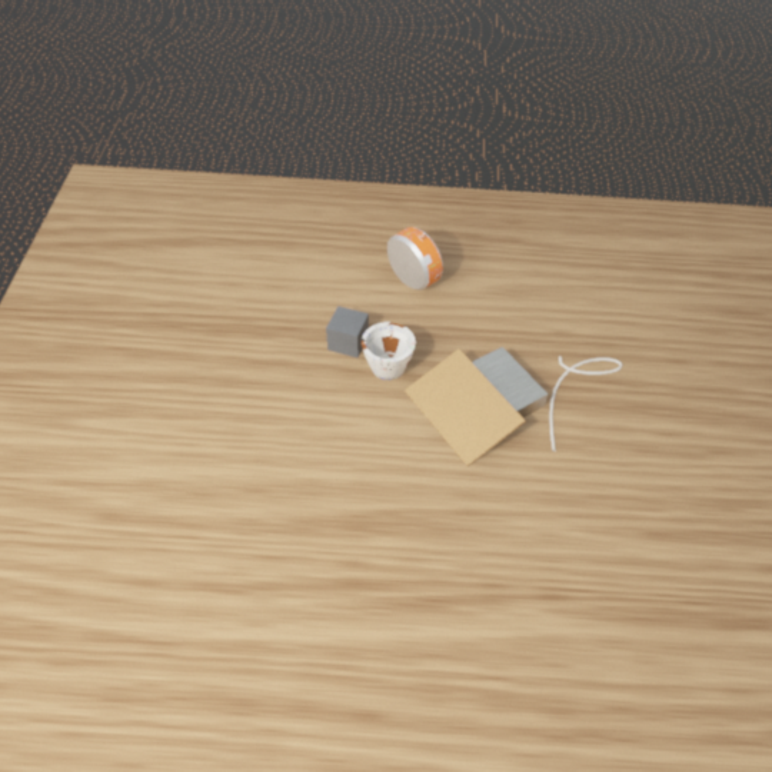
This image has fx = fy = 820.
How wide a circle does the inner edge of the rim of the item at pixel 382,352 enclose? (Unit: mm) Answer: around 58 mm
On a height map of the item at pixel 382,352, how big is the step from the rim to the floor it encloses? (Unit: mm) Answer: around 45 mm
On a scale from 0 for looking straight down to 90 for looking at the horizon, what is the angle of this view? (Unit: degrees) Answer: around 39 deg
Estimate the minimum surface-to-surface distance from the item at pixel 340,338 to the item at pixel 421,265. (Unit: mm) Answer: around 102 mm
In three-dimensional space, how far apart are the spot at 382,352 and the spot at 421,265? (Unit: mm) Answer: around 135 mm
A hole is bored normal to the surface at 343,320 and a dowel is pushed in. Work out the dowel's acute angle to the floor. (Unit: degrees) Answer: around 90 deg
